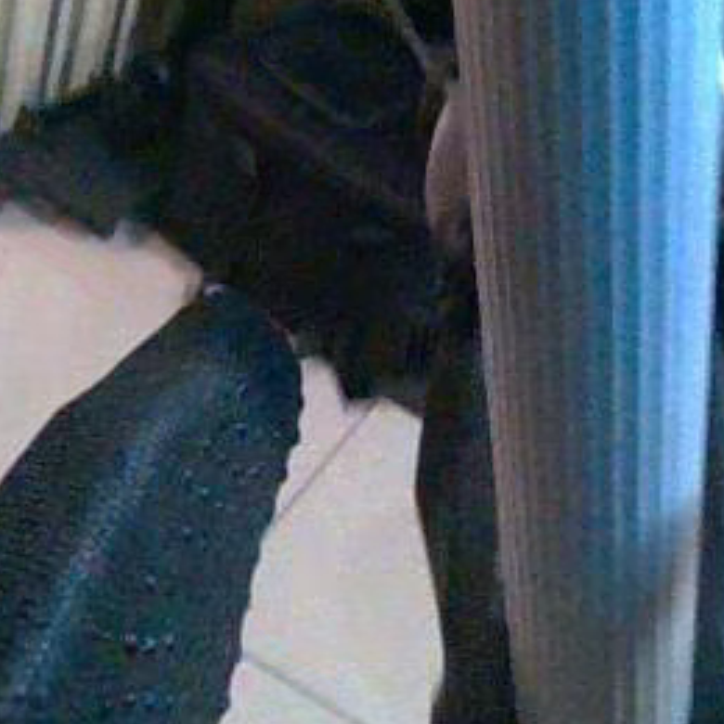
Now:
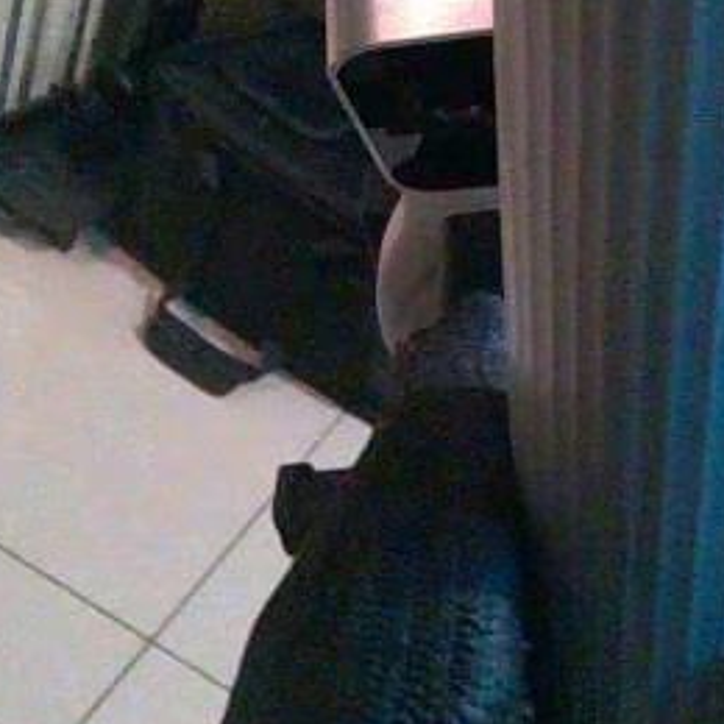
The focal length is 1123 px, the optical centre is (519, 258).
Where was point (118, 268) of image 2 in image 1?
[157, 255]
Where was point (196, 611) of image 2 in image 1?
hidden
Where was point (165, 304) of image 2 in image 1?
[204, 291]
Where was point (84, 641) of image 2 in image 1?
hidden
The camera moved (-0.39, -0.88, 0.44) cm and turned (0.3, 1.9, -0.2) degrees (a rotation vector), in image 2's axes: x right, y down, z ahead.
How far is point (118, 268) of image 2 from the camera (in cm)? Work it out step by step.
Same point in image 1: (157, 255)
Lens distortion: small
With the camera's turn undone = (157, 255) rotated by (-0.3, -1.9, 0.2) degrees = (115, 260)
Disparity in y = 260 - 268 = -8 px, too small to triangulate
Estimated depth ≈ 116.8 cm
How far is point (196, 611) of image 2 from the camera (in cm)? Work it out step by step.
Same point in image 1: hidden, so can't triangulate
Estimated depth ≈ 91.8 cm
